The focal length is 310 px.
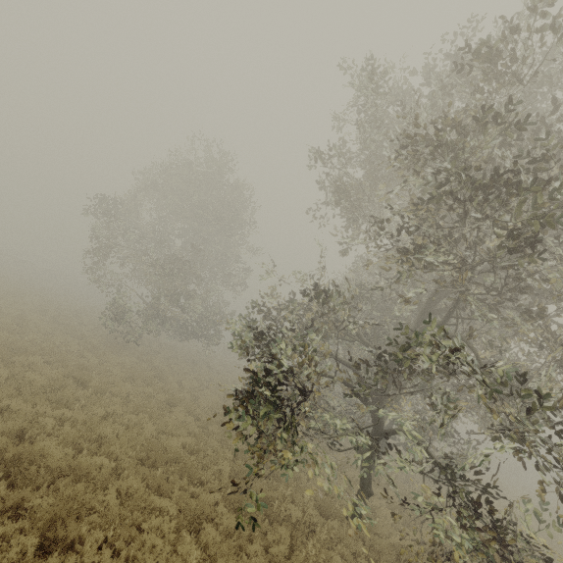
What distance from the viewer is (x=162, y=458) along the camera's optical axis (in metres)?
8.76

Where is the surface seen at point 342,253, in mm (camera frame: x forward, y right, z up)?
(12220, 2402, 1062)

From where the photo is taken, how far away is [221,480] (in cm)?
945

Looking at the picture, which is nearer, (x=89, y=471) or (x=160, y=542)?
(x=160, y=542)

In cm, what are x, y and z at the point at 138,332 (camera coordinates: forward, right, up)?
(2027, -915, -329)

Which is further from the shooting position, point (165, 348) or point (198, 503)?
point (165, 348)

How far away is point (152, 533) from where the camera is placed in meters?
6.07

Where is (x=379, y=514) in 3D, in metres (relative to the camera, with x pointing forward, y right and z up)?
(11.14, 3.59, -8.56)

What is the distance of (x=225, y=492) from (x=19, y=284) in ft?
102

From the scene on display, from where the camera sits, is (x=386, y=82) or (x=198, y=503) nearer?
(x=198, y=503)

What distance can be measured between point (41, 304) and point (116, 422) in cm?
1872

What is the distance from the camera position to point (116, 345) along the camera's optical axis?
19.9 m

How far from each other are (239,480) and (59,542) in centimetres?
513

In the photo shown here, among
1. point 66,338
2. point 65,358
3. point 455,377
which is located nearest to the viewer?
point 455,377

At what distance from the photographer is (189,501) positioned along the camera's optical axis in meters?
7.22

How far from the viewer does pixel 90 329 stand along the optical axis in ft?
71.7

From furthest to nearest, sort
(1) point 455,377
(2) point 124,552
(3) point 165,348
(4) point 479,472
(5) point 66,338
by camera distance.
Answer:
(3) point 165,348 > (5) point 66,338 > (4) point 479,472 > (2) point 124,552 > (1) point 455,377

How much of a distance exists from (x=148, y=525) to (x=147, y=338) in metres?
24.7

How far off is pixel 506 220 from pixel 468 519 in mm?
6291

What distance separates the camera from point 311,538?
7509 millimetres

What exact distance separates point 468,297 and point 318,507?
26.0ft

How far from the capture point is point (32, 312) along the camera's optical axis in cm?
2115

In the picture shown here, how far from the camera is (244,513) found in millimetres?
7977
